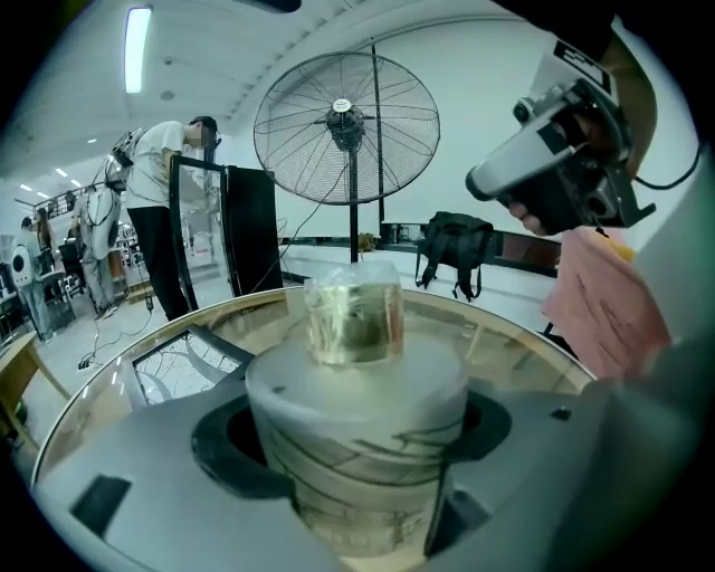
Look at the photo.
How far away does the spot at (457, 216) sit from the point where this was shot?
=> 937 mm
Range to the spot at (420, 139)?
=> 512 mm
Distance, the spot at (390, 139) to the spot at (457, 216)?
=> 651 mm
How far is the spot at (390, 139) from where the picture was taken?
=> 550 mm
